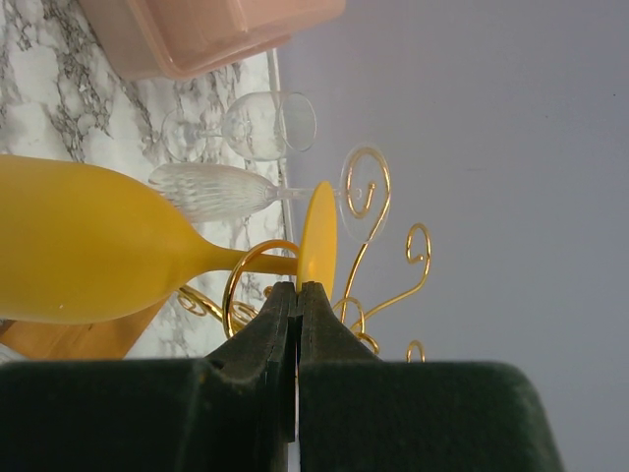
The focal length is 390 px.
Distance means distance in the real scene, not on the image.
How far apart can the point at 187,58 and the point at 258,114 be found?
0.279 feet

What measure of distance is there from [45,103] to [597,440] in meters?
0.763

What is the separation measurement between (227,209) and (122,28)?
0.229m

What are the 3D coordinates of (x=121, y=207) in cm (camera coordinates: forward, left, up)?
(16.3, 8.3, 1.3)

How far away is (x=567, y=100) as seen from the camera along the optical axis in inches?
16.99

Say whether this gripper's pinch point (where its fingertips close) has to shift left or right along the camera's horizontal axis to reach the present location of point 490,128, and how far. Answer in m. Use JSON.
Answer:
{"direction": "right", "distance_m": 0.226}

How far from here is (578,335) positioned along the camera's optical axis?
0.482 meters

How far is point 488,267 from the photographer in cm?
52.8

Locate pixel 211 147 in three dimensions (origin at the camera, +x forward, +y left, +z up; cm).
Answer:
(55.6, 15.2, 13.0)

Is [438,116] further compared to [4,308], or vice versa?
[438,116]

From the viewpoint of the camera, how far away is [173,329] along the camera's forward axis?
1.726ft

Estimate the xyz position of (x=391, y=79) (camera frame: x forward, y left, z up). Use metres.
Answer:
(0.544, -0.105, 0.225)

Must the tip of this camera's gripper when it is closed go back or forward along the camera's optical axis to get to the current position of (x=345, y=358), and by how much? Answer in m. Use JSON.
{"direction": "back", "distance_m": 0.074}

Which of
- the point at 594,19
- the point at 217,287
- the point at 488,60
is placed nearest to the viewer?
the point at 594,19

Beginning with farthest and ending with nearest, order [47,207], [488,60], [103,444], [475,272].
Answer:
[475,272], [488,60], [47,207], [103,444]

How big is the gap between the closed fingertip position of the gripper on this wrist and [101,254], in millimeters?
84

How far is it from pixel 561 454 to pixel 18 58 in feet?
2.619

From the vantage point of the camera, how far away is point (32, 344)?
37.0 cm

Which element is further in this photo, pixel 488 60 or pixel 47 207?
pixel 488 60

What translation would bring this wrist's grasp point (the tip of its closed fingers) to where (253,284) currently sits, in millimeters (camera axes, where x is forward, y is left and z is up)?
(497, 101, -58)

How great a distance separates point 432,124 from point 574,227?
0.715 ft

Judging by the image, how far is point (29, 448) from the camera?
0.097 feet

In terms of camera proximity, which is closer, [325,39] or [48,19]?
[48,19]

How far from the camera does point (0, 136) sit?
0.358 metres

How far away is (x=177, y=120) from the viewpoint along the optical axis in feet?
1.664

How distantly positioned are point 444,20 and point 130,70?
382 mm

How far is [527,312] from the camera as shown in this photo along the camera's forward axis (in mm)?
512
